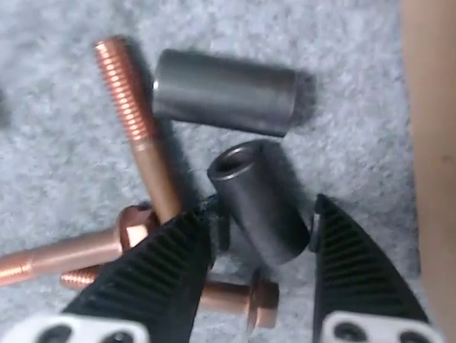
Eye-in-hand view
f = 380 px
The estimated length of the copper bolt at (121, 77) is 52 mm.
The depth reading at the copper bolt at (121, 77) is 96 mm.
